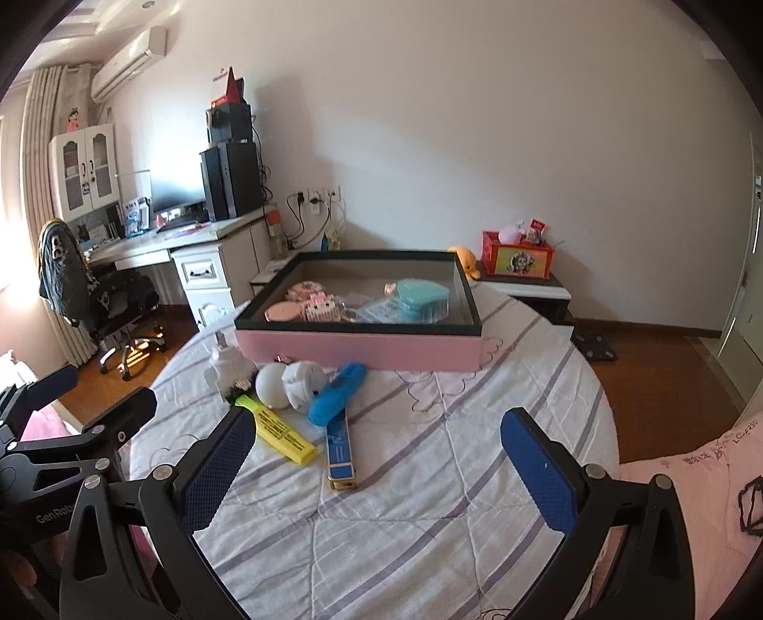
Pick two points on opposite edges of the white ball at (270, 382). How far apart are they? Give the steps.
Real size ≈ 4.4 cm
Endpoints: (269, 363), (273, 409)
Size in the image = sqrt((273 - 269)^2 + (409 - 363)^2) = 46 px
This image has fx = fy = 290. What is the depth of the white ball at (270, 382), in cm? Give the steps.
Depth = focal length * real size / size in the image = 290 * 4.4 / 46 = 27.7 cm
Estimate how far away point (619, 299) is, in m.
1.409
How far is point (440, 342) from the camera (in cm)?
29.5
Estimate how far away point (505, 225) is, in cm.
134.3
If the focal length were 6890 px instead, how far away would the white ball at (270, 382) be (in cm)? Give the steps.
Depth = focal length * real size / size in the image = 6890 * 4.4 / 46 = 659.0 cm
